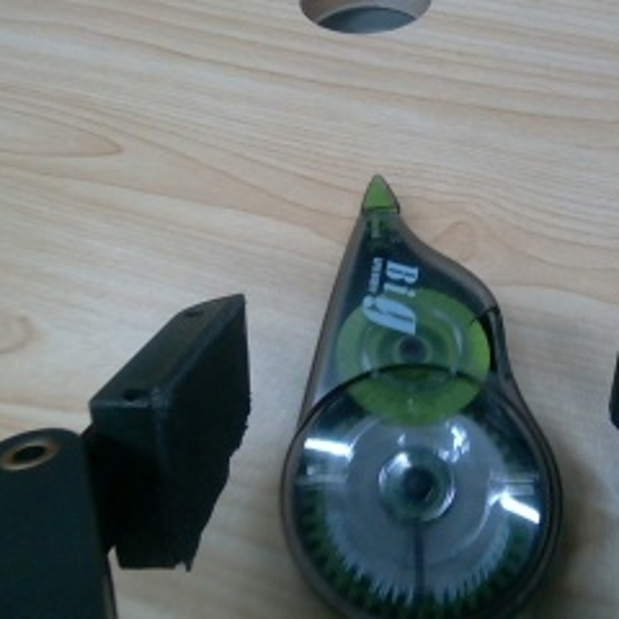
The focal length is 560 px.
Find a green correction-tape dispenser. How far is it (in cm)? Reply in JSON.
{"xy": [424, 491], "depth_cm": 9.6}
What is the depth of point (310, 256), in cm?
14.4
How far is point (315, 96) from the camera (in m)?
0.18
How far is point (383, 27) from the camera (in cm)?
20.9
